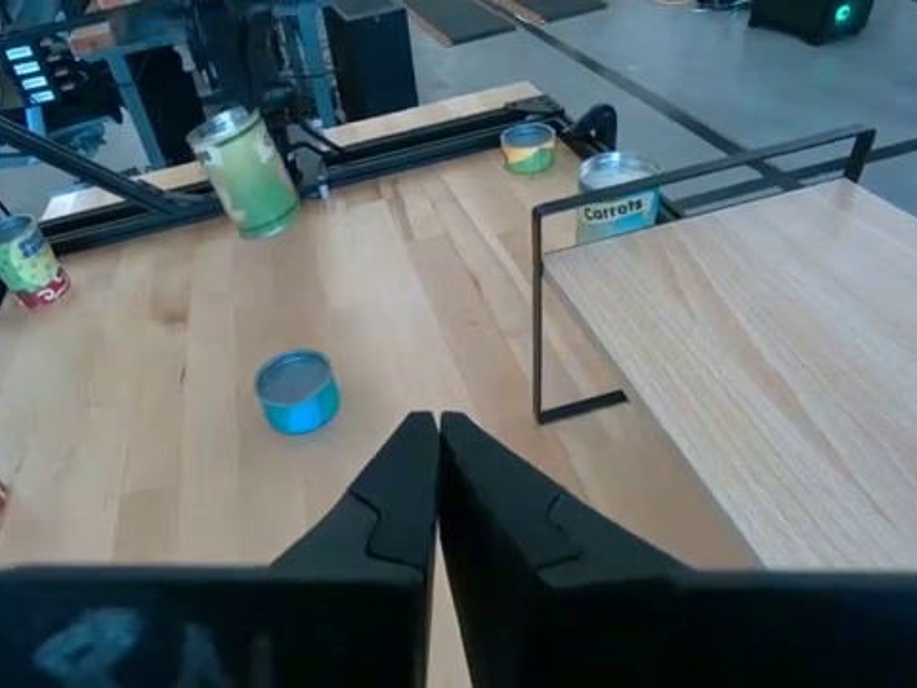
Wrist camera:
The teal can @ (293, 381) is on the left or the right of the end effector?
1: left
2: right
1
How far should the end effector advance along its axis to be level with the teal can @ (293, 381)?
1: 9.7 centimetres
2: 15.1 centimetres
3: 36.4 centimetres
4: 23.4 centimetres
3
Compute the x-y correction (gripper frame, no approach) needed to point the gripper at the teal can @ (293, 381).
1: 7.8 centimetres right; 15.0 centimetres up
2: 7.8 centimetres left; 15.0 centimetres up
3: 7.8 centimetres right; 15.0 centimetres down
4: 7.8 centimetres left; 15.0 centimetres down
4
